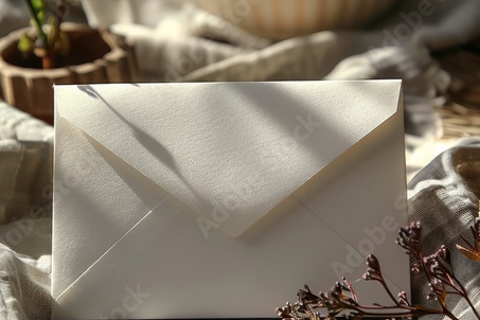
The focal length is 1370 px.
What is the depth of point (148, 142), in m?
0.653
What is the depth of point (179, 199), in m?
0.641
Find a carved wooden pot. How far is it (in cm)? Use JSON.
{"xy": [73, 70], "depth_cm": 76.8}
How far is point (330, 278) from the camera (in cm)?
64.3
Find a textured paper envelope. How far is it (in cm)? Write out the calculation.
Pixel: (224, 195)
Opposite edges: (55, 217), (402, 173)
Span in pixels = √((402 − 55)² + (217 − 173)²) = 350 px
Physical span ≈ 16.5 cm
Distance from the camera = focal length × physical span / span in pixels = 1370 × 16.5 / 350 = 64.6 cm
